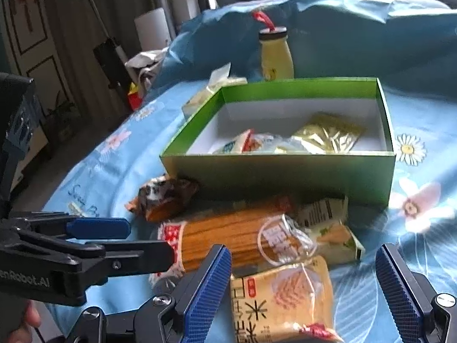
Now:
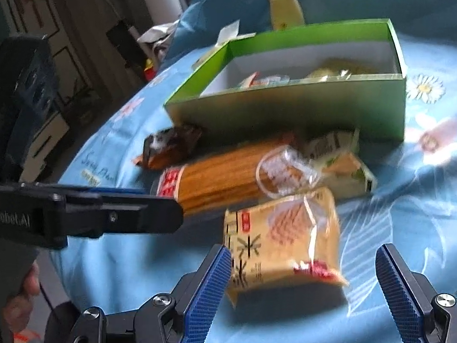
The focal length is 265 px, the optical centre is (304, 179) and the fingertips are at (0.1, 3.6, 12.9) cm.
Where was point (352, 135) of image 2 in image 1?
[342, 203]
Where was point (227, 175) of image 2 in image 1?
[229, 240]
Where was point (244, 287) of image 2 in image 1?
out of view
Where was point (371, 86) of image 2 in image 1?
[362, 160]
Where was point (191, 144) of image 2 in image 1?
[187, 198]
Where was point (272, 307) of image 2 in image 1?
out of view
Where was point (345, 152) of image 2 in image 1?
[338, 223]
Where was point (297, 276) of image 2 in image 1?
[300, 336]
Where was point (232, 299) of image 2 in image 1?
out of view
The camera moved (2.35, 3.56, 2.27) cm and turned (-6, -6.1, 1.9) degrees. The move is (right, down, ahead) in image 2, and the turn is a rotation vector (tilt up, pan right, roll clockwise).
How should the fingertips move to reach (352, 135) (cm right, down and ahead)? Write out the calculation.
Same point in image 1: (342, 203)
Lens distortion: small
Without the rotation = (342, 203) rotated by (6, 6.1, -1.9) degrees = (372, 174)
Shift in y = 174 − 135 = 39 px
Pixels from centre = 174 − 179 = -5 px
Depth = (focal length × move down − pixels from centre × move ahead) / shift = (265 × 3.56 − (-5) × 2.27) / 39 = (943.4 − (-11.35)) / 39 = 954.75 / 39 = 24.5 cm
Right of the camera = (x − centre x) × depth / focal length = (352 − 304) × 24.5 / 265 = 4.4 cm
Down from the camera = (y − centre y) × depth / focal length = (135 − 179) × 24.5 / 265 = -4.1 cm
Offset = (right, down, depth) − fingertips = (4.4, -4.1, 24.5) − (0.1, 3.6, 12.9) = (4.3, -7.7, 11.6) cm
Between the fingers? no
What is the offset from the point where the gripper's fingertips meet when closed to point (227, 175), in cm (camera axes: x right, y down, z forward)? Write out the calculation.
Same point in image 1: (229, 240)
Lens distortion: too large to triangulate
Estimated depth ≈ 21.7 cm
Right of the camera ≈ -6.5 cm
Down from the camera ≈ -0.3 cm
Offset = (right, down, depth) − fingertips = (-6.5, -0.3, 21.7) − (0.1, 3.6, 12.9) = (-6.6, -3.9, 8.8) cm
Between the fingers? no
